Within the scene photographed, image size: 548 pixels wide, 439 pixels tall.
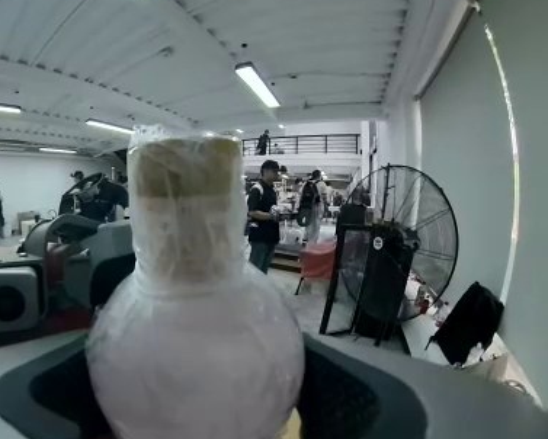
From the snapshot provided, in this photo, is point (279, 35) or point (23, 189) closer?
point (279, 35)

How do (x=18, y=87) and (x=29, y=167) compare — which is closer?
(x=18, y=87)

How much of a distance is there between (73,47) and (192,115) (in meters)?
2.883

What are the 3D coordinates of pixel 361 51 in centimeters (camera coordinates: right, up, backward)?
(114.4, 193.5, -232.7)

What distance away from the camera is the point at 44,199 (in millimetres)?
3578

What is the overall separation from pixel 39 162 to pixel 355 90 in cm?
708.0

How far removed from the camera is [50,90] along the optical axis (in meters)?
2.022

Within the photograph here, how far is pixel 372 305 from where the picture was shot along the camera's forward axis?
1229mm

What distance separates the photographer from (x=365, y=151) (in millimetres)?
4802

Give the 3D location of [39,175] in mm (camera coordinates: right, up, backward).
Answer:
(-5684, 1235, -3444)

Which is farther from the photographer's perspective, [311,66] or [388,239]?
[311,66]

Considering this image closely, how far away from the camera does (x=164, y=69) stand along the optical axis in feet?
7.957

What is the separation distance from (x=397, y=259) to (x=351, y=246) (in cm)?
65.6

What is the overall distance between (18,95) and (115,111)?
1.899 m

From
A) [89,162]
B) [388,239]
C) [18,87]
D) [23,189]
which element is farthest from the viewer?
[89,162]

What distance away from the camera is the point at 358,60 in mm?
2526

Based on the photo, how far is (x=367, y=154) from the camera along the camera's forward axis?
4801mm

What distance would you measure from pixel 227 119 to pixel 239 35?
9.106ft

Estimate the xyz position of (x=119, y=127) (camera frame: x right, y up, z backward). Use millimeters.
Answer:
(-2940, 1929, -3488)

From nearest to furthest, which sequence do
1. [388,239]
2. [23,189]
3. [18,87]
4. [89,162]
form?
[388,239] < [18,87] < [23,189] < [89,162]

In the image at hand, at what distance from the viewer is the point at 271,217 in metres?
2.657

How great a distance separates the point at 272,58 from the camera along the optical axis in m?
2.520

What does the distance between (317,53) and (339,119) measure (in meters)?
1.847
